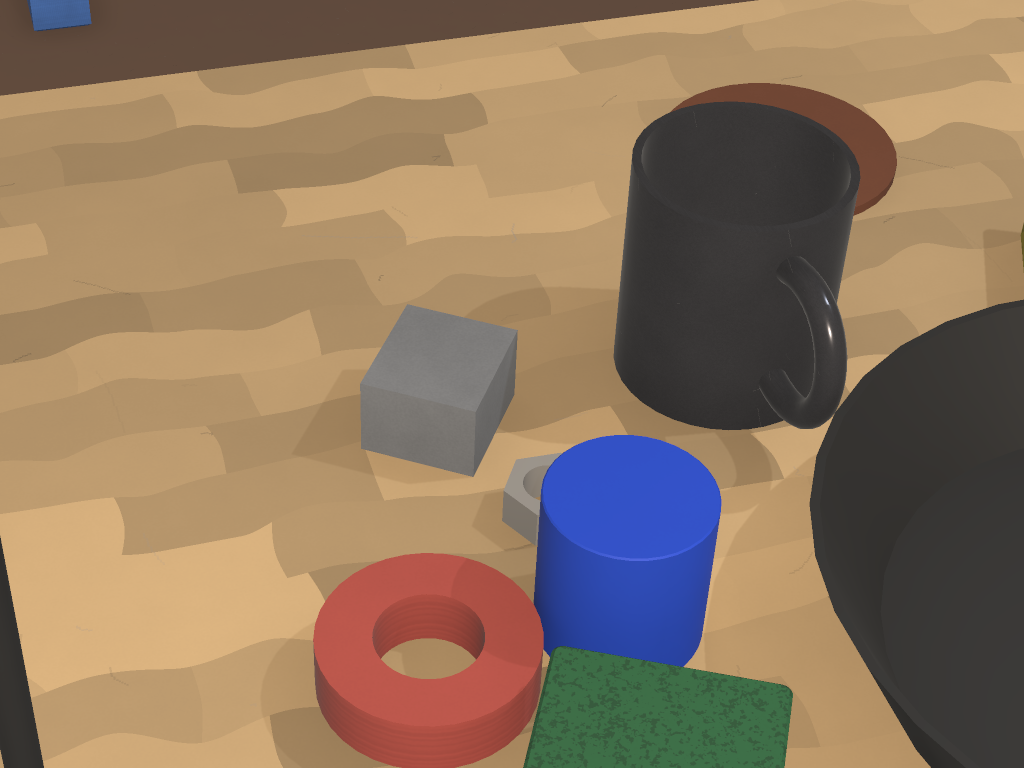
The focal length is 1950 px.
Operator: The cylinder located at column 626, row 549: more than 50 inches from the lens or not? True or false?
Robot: False.
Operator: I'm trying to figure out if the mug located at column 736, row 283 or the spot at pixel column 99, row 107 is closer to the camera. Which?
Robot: mug located at column 736, row 283
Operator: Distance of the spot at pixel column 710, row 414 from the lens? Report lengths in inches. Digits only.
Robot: 25.5
